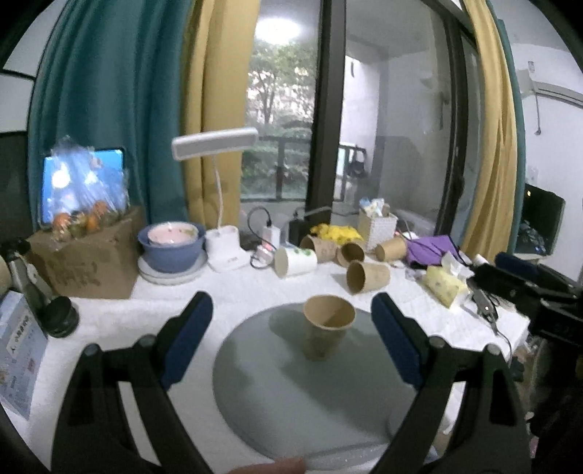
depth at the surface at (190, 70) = 13.2 in
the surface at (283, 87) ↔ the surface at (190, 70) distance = 12.7 in
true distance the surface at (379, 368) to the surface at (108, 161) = 27.0 in
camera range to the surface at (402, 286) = 18.9 in
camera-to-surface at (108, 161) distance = 14.9 in
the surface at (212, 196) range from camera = 19.8 in
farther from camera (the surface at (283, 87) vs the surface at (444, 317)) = the surface at (283, 87)
